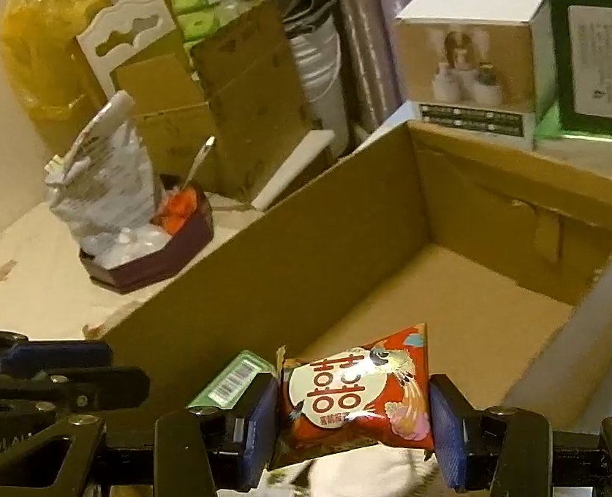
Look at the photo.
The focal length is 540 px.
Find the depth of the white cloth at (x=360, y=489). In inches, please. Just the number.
11.6
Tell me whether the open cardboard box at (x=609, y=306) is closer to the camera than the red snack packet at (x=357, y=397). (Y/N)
N
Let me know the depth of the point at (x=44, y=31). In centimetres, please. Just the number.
126.5
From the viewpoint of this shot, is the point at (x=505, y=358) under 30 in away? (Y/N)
Y
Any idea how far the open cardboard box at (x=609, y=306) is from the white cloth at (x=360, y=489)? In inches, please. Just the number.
7.0
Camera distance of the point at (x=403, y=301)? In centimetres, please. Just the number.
45.1
